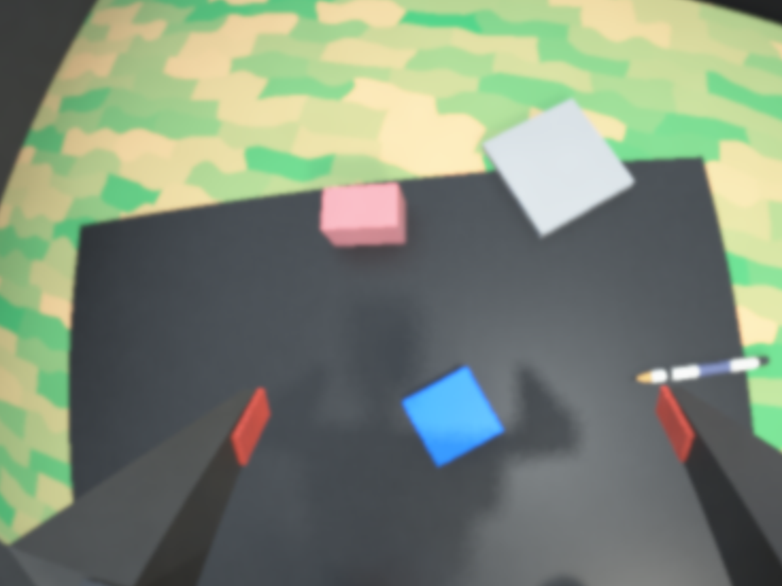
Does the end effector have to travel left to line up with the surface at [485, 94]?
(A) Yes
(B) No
(B)
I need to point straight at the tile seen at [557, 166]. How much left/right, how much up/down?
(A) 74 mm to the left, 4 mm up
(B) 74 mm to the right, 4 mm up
(B)
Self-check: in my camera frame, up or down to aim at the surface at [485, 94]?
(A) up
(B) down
(A)
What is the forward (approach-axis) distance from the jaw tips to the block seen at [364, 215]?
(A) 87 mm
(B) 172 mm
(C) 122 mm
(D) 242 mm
(D)
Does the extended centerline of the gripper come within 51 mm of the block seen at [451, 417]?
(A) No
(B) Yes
(A)
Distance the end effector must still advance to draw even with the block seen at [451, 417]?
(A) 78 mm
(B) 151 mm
(B)
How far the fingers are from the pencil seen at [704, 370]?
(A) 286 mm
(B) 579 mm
(A)
